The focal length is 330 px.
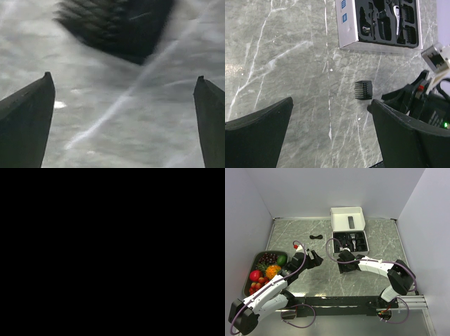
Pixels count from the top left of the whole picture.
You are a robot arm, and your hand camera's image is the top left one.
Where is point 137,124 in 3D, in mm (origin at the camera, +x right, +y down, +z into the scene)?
(15, 23, 196)

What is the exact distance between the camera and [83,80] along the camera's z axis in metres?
0.188

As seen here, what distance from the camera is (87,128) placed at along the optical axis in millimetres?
205

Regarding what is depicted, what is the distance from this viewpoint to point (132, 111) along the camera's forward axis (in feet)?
0.632

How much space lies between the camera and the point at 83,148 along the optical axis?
0.699ft

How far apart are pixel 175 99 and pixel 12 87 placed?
95 millimetres

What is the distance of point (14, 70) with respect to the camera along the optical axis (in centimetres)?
19.3

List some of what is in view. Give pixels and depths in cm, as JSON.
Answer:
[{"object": "toothed comb guard", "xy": [116, 4], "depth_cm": 15.5}]

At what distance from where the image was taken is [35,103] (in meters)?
0.127

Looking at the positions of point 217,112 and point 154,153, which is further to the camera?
point 154,153

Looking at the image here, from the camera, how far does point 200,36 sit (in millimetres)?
163

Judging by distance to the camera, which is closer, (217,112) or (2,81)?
(217,112)

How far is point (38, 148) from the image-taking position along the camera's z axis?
0.132 metres

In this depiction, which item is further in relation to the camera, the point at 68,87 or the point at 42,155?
the point at 68,87

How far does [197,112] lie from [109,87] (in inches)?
2.34

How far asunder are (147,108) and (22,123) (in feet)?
0.300

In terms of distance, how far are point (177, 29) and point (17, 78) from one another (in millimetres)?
96

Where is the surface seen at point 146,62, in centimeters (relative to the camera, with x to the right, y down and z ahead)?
(1.8, -1.2, 17.5)
